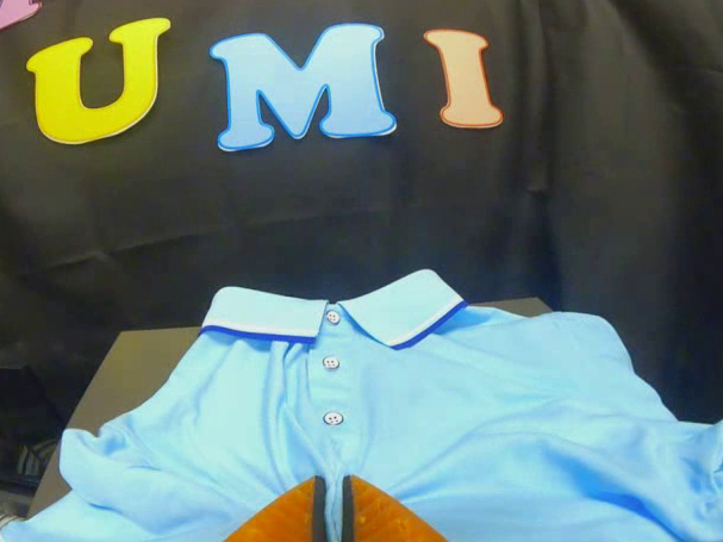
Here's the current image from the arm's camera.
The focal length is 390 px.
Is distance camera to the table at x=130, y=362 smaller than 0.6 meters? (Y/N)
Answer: Y
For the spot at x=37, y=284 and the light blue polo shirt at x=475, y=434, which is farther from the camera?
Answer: the spot at x=37, y=284
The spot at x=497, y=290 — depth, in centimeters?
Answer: approx. 96.4 centimeters
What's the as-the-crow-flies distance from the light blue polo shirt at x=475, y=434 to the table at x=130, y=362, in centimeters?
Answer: approx. 25.1 centimeters
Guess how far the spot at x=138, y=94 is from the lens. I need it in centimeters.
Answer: approx. 61.4 centimeters
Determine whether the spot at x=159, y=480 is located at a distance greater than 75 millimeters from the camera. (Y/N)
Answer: Y
